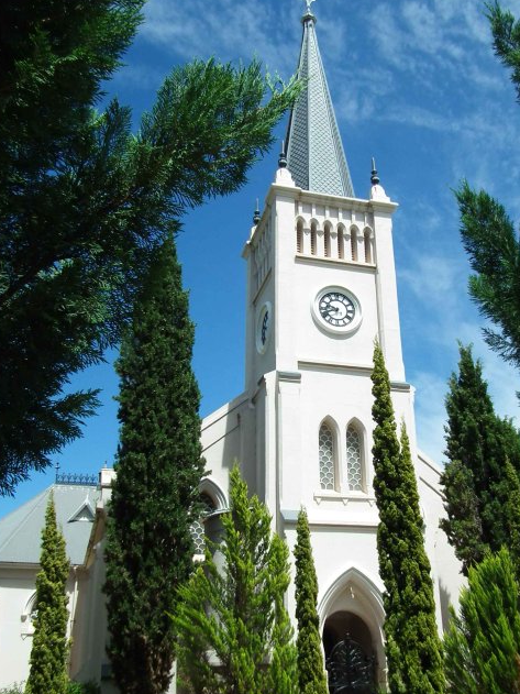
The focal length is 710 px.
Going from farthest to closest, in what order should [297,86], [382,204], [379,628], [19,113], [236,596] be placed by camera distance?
1. [382,204]
2. [379,628]
3. [236,596]
4. [297,86]
5. [19,113]

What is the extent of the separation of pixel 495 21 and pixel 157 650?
16.5m

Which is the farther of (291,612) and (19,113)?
(291,612)

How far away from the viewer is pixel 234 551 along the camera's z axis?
16795mm

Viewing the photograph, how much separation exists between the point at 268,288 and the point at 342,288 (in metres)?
2.69

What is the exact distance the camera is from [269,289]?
83.3 feet

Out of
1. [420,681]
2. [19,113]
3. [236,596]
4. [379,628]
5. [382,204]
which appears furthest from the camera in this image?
[382,204]

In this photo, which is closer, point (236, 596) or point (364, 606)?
point (236, 596)

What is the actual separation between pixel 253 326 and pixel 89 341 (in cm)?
2225

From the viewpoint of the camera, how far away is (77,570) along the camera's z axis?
27030 mm

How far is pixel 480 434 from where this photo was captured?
21748mm

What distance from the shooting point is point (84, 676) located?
22.1 metres

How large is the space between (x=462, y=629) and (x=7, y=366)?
1770 cm

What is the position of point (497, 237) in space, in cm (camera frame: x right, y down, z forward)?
(181, -84, 531)

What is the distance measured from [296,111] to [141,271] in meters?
27.9

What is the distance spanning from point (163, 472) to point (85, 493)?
18718 millimetres

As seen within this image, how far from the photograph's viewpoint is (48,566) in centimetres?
1319

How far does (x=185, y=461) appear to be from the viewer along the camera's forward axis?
64.9ft

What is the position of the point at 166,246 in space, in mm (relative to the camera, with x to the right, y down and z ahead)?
(-682, -734, 5297)

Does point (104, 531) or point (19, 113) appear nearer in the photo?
point (19, 113)

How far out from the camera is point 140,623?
57.7 ft

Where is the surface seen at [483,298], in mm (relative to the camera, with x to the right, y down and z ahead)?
(1773, -384, 5516)

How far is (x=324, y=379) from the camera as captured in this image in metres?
23.0
